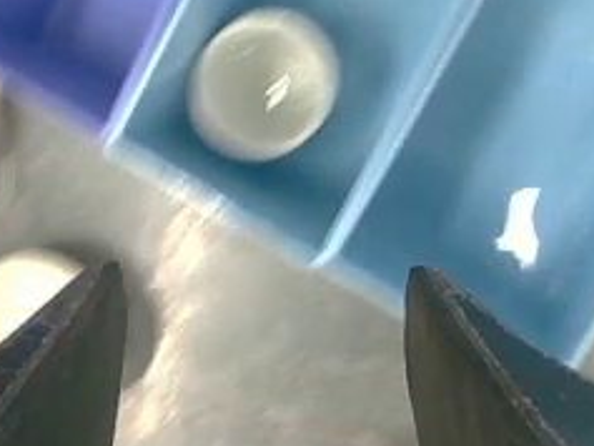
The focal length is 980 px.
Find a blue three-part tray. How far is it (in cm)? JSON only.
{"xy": [552, 53], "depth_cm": 33.0}
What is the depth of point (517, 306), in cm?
33.2
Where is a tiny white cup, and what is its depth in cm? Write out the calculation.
Location: (264, 86)
Edges: (208, 142), (319, 31)
Span in the image = sqrt((319 - 208)**2 + (142 - 31)**2) = 157 px
Physical span ~ 5.2 cm
Depth = focal length * physical span / span in the image = 980 * 5.2 / 157 = 32.5 cm
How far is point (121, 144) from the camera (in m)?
0.293
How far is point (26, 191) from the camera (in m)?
0.381
